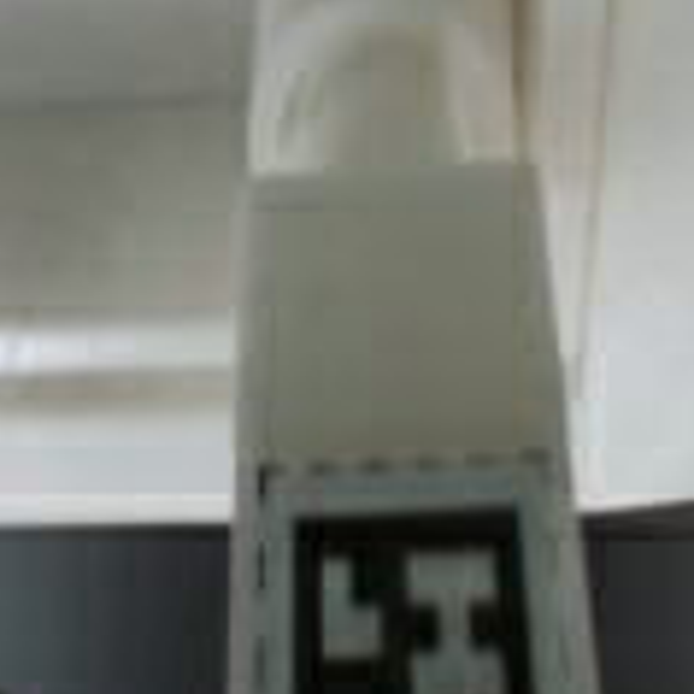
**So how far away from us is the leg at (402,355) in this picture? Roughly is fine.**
about 9 cm

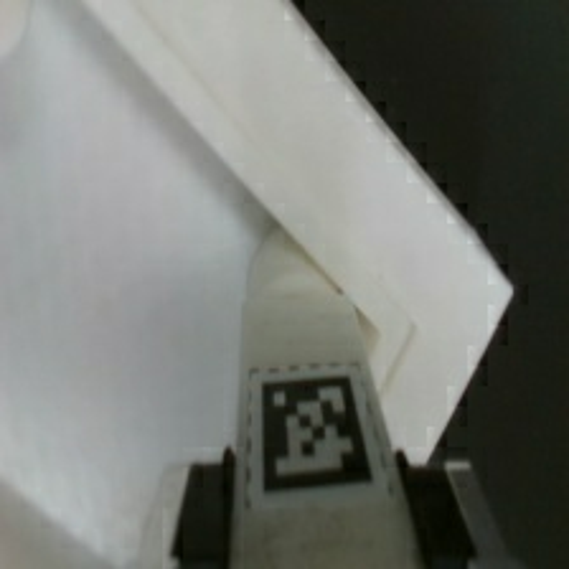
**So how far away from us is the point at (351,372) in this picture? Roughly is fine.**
about 9 cm

